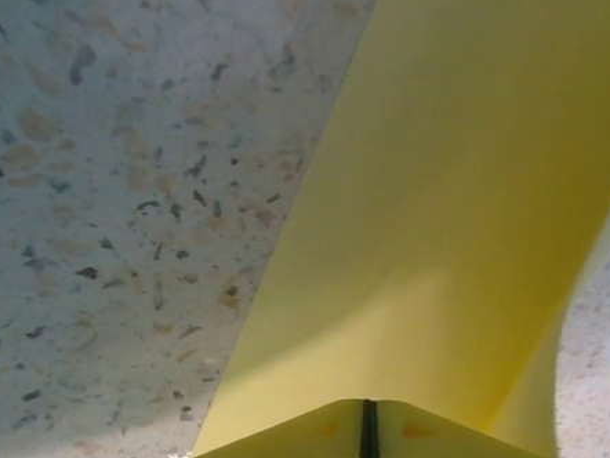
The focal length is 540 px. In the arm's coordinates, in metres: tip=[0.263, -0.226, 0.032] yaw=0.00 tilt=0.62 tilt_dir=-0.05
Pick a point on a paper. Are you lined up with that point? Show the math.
Paper: at (474, 174)
Going straight down, the gripper lands at: (309, 355)
Offset right in the image ≈ 0.041 m
Offset up in the image ≈ 0.030 m
Image right, in the arm's axes = (cos(yaw), sin(yaw)) = (cos(0.00), sin(0.00)) = (1.000, 0.000)
Image up, in the arm's axes = (-sin(yaw), cos(yaw)) = (0.000, 1.000)
Move = offset right · image right + offset up · image up = 0.041 · (1.000, 0.000) + 0.030 · (0.000, 1.000) = (0.041, 0.030) m
Goal = tip + move = (0.263, -0.226) + (0.041, 0.030) = (0.304, -0.196) m
Distance to move = √(0.041² + 0.030²) = 0.051 m
Lined up (within 0.02 m)? 0.051 ≥ 0.02, so no
